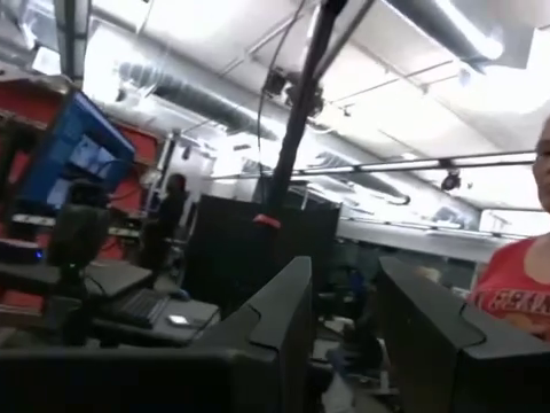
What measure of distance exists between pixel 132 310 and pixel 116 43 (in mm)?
2791

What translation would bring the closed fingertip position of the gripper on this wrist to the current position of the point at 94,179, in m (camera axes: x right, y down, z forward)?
(-0.624, -0.111, 1.195)

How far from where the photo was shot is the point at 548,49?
7.052 ft

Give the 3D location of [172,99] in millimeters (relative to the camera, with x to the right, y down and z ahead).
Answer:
(-908, -959, 3413)

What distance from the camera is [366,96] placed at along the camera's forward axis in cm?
345.3

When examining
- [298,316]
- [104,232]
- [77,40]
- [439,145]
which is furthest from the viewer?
[439,145]

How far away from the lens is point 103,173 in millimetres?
1332

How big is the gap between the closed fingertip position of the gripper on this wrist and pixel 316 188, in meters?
5.20

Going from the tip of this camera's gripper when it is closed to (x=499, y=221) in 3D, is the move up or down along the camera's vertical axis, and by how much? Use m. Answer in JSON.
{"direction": "down", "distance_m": 0.183}

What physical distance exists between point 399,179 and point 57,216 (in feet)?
15.69

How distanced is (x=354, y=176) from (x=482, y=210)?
5.798ft

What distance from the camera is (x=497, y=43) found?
2031 mm

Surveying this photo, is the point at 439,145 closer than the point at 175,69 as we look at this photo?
No

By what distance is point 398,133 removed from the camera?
13.111 ft

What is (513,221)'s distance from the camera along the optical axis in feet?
14.89

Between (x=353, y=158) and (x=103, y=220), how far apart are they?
431.5cm

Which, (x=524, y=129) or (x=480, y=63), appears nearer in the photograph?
(x=480, y=63)

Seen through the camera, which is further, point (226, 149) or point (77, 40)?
point (226, 149)

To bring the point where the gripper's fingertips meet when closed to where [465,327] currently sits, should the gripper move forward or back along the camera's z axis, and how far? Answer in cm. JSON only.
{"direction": "back", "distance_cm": 4.7}

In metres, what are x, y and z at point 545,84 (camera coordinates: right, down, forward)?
(1.682, -0.759, 2.153)

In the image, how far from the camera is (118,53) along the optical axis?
3.18m

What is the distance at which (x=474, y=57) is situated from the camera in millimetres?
2130

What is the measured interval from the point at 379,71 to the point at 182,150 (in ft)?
8.31

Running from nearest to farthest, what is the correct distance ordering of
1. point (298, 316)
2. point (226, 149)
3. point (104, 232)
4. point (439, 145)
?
point (298, 316) → point (104, 232) → point (439, 145) → point (226, 149)

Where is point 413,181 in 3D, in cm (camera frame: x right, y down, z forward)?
(188.2, -33.5, 490.7)

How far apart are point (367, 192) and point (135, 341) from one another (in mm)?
4472

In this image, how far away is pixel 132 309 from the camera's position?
3.612ft
